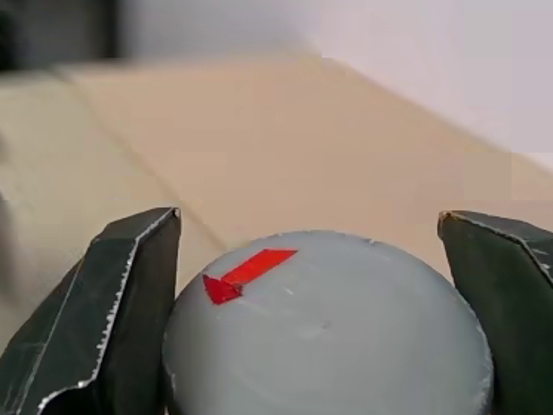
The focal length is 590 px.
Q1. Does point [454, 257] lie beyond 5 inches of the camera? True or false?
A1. false

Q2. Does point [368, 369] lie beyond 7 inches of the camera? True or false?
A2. false

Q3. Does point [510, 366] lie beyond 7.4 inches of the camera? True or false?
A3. false

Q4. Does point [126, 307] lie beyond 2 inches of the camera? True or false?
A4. true

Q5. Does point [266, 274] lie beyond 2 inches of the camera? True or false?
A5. true

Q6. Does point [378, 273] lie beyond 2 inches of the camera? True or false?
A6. true

